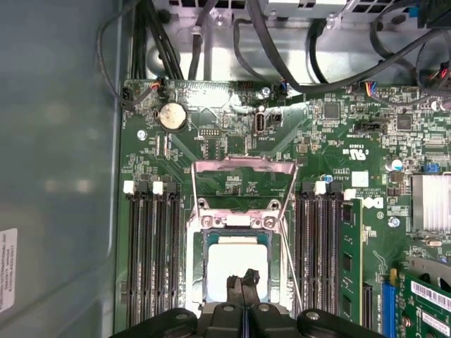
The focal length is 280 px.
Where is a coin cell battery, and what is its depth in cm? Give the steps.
Position in the image: (170, 116)
Opposite edges: (162, 104), (182, 128)
Apparent span = √((182 − 162)² + (128 − 104)²) = 31 px
Actual span ≈ 2.3 cm
Depth = focal length × actual span ÷ apparent span = 280 × 2.3 ÷ 31 = 20.8 cm
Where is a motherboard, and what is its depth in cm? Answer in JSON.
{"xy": [338, 141], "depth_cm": 21.8}
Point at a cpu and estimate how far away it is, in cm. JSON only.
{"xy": [225, 260], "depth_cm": 20.4}
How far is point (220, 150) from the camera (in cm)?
21.6
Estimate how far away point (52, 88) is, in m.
0.130
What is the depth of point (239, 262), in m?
0.203
